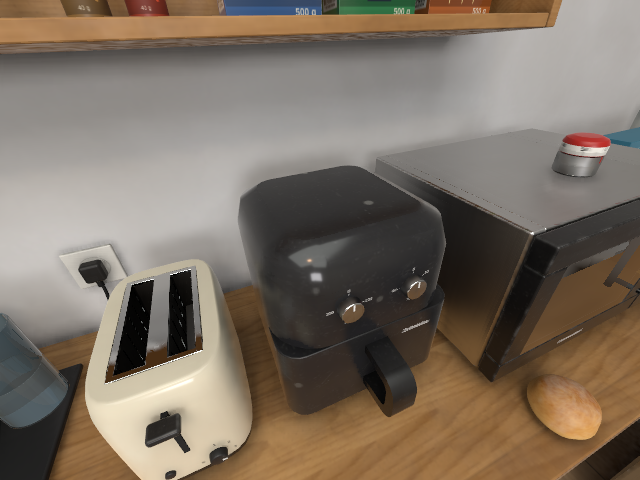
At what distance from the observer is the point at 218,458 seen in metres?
0.376

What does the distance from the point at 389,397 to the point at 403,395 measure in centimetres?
1.8

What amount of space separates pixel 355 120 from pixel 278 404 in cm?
58.0

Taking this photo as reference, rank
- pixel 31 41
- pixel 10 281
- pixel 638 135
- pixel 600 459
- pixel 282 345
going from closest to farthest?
pixel 31 41 → pixel 282 345 → pixel 10 281 → pixel 638 135 → pixel 600 459

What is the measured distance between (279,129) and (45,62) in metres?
0.355

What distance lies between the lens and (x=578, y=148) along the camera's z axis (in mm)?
460

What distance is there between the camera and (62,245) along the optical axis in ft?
1.734

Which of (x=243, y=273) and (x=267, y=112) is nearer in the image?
(x=267, y=112)

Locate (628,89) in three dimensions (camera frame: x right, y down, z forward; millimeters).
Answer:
(1036, -506, 959)

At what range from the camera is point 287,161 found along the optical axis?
0.618 meters

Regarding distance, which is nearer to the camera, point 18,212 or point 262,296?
point 262,296

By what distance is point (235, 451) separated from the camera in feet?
1.339

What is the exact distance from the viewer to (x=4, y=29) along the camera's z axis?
0.781 feet

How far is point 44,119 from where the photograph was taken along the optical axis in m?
0.435

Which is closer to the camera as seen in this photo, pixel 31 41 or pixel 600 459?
pixel 31 41

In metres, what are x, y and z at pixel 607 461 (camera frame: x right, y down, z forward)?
(1.123, 0.865, 1.115)

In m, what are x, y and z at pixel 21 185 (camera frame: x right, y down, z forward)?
(-0.484, -0.088, 0.463)

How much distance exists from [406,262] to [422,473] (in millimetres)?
295

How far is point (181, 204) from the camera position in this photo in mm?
576

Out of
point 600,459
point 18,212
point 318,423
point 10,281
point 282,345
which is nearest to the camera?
point 282,345

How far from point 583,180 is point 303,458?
0.616 meters

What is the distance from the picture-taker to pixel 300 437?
43.1 centimetres

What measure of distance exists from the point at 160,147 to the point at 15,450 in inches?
20.21
